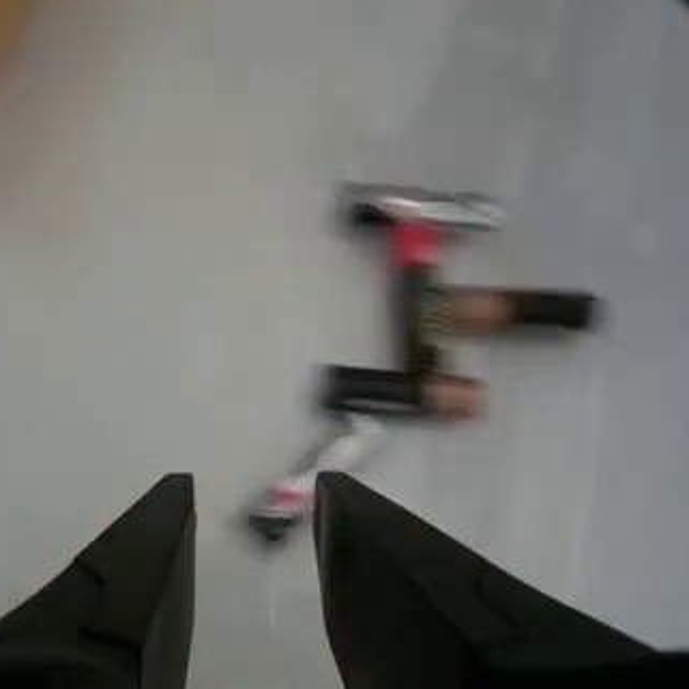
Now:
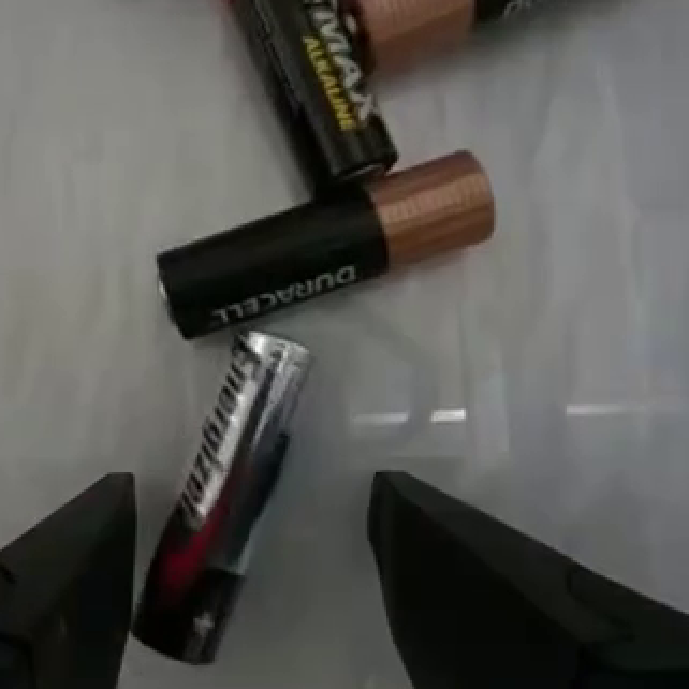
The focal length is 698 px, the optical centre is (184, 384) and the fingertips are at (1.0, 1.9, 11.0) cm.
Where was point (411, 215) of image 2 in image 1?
[439, 393]
